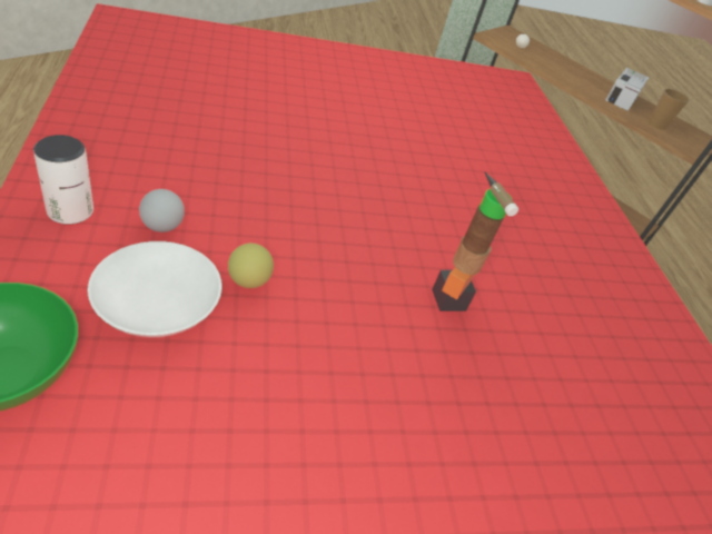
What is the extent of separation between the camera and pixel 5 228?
84.6cm

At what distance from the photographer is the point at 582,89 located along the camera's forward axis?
165.7cm

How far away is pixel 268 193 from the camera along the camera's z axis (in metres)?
1.03

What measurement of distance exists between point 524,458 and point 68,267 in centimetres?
68.3

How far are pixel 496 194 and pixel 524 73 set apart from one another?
3.429ft

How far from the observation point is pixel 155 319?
2.569 feet

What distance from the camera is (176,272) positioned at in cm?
84.3

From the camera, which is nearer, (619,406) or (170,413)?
(170,413)

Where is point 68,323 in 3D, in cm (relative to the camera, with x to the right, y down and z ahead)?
(-35.2, 6.9, 70.3)

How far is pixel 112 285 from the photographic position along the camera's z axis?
0.80m

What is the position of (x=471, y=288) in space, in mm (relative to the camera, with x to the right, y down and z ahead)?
(179, 34, 896)

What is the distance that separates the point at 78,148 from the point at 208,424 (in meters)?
0.44

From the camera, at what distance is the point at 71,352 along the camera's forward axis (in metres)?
0.65

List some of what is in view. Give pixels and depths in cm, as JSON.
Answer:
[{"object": "cylinder", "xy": [481, 233], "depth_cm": 80.6}, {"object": "ball", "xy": [161, 210], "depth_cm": 86.3}, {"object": "bowl", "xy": [155, 288], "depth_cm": 82.1}, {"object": "marker", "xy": [502, 196], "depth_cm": 76.3}]

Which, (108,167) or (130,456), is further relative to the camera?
(108,167)

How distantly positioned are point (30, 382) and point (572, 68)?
167.5 centimetres

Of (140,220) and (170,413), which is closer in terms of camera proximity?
(170,413)

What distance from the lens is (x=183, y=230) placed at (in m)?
0.92
